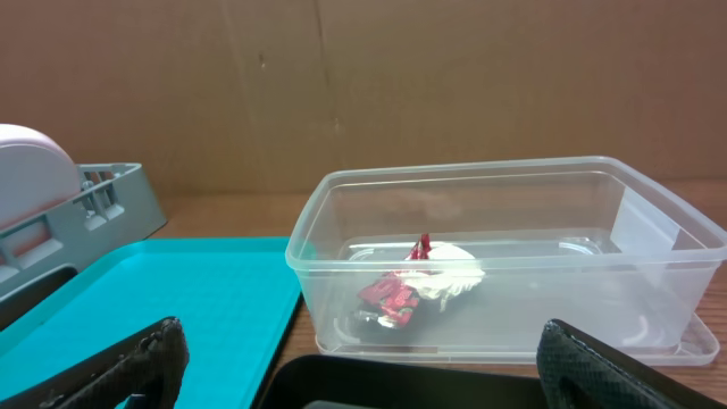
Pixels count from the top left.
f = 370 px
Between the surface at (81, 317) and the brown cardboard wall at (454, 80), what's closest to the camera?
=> the surface at (81, 317)
